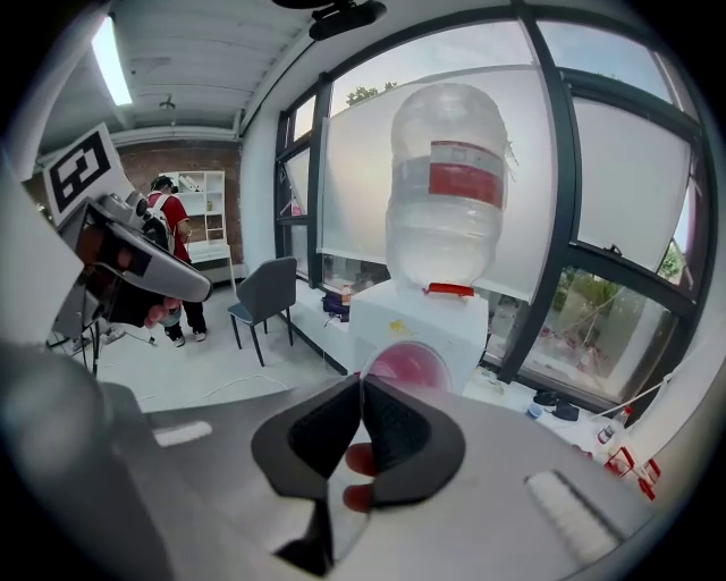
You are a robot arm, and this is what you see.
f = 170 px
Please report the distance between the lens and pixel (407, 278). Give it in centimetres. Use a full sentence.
The depth of pixel (407, 278) is 37.1 cm.
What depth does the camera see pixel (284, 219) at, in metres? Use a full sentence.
The range from the camera to pixel (284, 219) is 1.866 m.
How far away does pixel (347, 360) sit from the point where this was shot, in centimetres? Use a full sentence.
The camera sees pixel (347, 360) at a depth of 106.5 cm.
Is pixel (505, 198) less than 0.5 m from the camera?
yes
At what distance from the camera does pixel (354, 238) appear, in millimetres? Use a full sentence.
Looking through the camera, pixel (354, 238) is about 1266 mm away.
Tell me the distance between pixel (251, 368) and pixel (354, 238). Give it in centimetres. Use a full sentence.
A string stretched from pixel (251, 368) to pixel (354, 238) would measure 126.5 cm.
